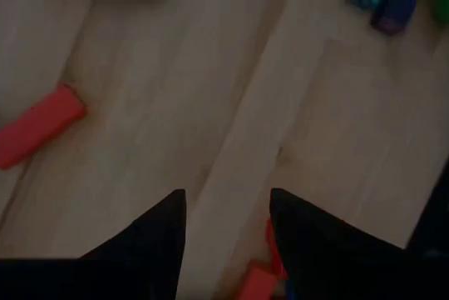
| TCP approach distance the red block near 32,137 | 92 mm |
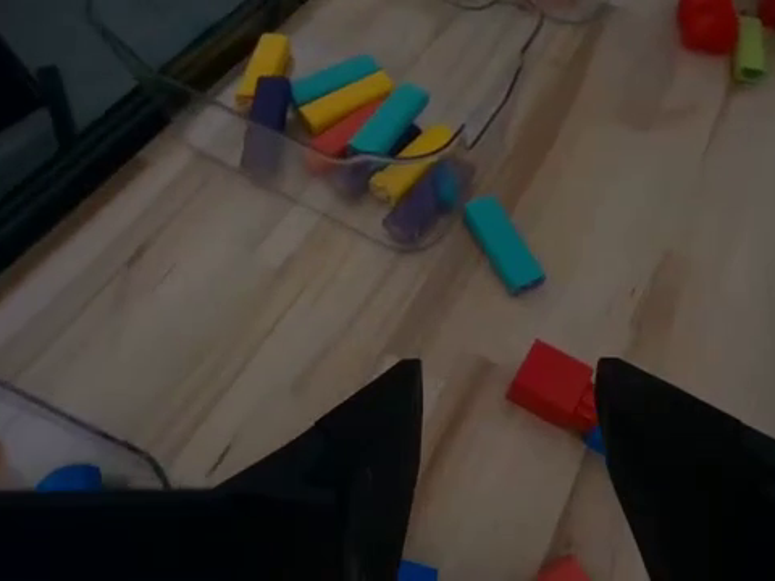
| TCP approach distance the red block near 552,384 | 161 mm |
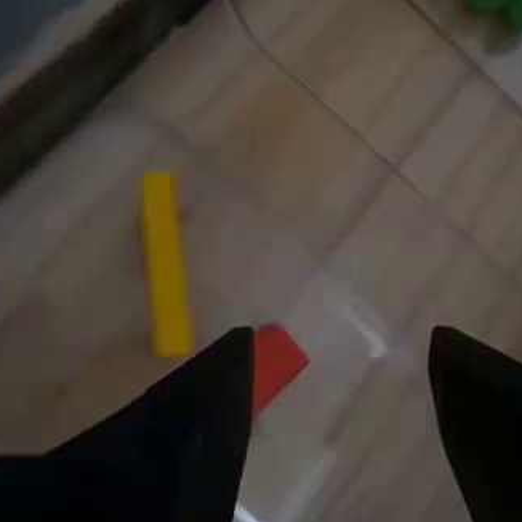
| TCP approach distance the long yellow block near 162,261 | 100 mm |
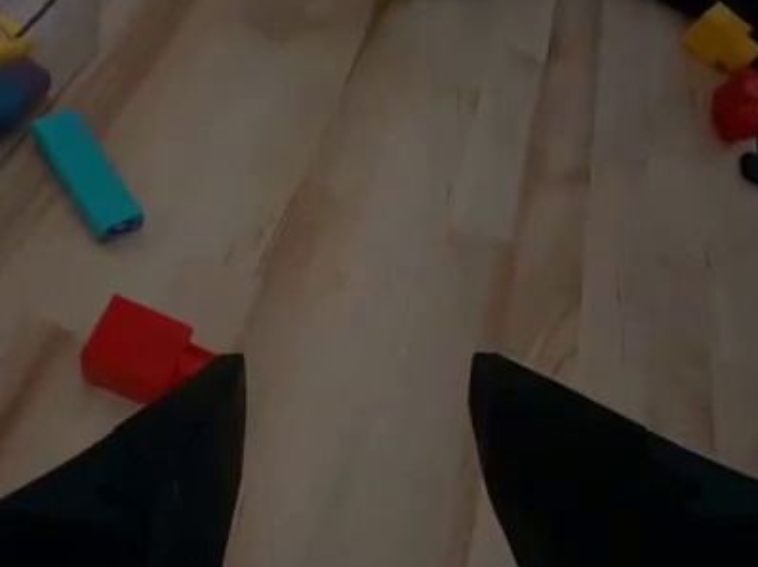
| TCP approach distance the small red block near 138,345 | 139 mm |
